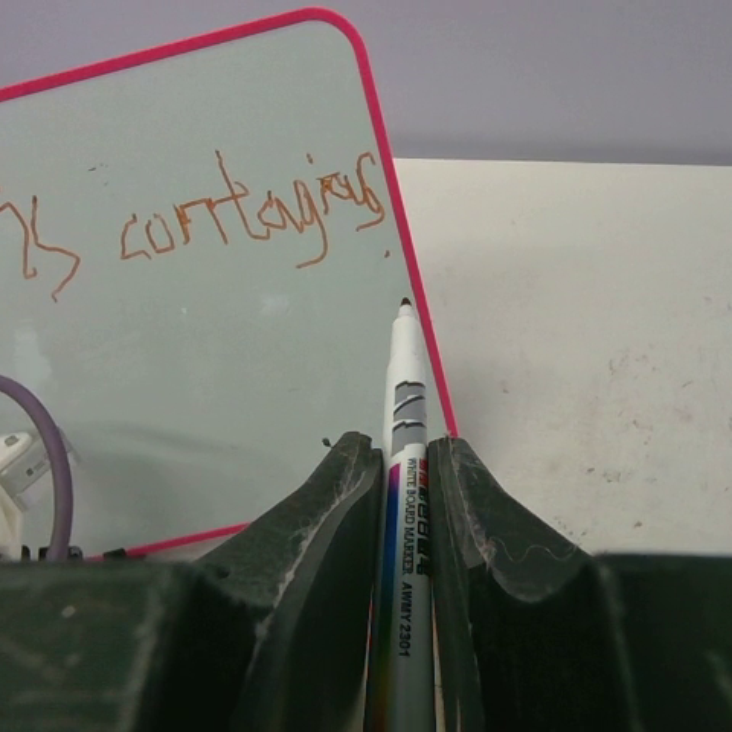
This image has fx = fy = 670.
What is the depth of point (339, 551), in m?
0.083
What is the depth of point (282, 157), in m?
0.348
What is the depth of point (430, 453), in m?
0.138
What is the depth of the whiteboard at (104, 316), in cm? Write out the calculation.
True size ~ 27.8 cm
Endpoints: (43, 80), (163, 540)
Size in pixels = sqrt((163 - 43)**2 + (540 - 80)**2) = 475 px
Distance from the camera = focal length * true size / size in pixels = 670 * 27.8 / 475 = 39.2 cm
